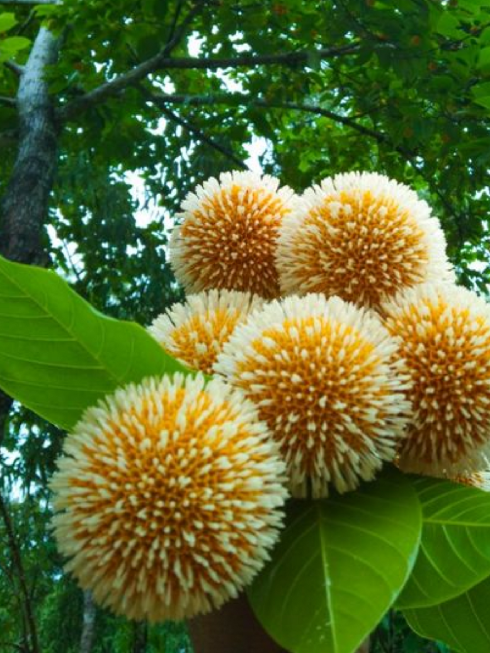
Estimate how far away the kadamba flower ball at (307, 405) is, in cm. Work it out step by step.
Edges: (266, 303), (373, 478)
Physical size: about 6.2 cm
Size in the image = sqrt((373 - 266)^2 + (478 - 303)^2) = 205 px
Focal length: about 730 px
Depth = focal length * physical size / size in the image = 730 * 6.2 / 205 = 22.1 cm
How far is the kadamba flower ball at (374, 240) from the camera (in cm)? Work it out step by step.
Edges: (277, 241), (446, 241)
Physical size: about 6.4 cm
Size in the image = 446 - 277 = 169 px
Depth = focal length * physical size / size in the image = 730 * 6.4 / 169 = 27.6 cm
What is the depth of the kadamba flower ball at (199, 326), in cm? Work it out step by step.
Edges: (248, 292), (190, 368)
Physical size: about 3.4 cm
Size in the image = sqrt((248 - 190)^2 + (368 - 292)^2) = 96 px
Depth = focal length * physical size / size in the image = 730 * 3.4 / 96 = 25.9 cm
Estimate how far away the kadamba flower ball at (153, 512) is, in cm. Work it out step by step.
Edges: (172, 373), (170, 621)
Physical size: about 6.6 cm
Size in the image = sqrt((172 - 170)^2 + (621 - 373)^2) = 248 px
Depth = focal length * physical size / size in the image = 730 * 6.6 / 248 = 19.4 cm
